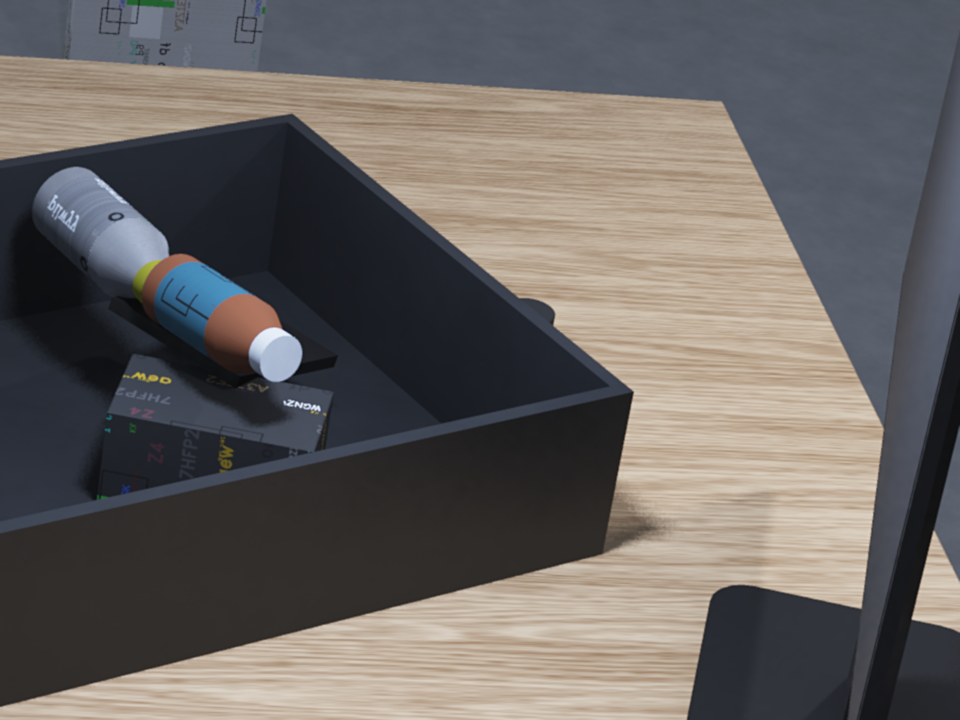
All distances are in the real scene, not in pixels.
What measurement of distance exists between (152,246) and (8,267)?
0.15m

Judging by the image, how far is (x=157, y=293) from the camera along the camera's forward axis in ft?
7.41

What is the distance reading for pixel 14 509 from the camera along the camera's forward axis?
222.4 cm

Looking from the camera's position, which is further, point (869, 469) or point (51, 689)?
point (869, 469)

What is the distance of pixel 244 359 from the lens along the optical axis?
7.220ft

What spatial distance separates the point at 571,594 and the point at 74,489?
317 mm

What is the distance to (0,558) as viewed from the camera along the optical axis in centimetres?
199.3

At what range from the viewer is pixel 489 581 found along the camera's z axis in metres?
2.24

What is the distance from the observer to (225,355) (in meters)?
2.21

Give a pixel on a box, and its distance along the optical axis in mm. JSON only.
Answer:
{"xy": [202, 425], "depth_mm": 2214}

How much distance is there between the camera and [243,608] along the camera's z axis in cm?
212.2

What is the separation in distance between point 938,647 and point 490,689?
0.29 metres

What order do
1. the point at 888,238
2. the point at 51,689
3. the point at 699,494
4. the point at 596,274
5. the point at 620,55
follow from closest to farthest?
the point at 51,689, the point at 699,494, the point at 596,274, the point at 888,238, the point at 620,55

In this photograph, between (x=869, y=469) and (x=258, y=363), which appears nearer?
(x=258, y=363)

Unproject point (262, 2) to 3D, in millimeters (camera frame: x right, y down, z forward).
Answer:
(-281, -462, 4675)

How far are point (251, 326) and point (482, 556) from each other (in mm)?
200

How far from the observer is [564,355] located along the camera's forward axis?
226.3 cm

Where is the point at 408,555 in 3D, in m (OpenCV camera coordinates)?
(-0.043, 0.118, 2.182)
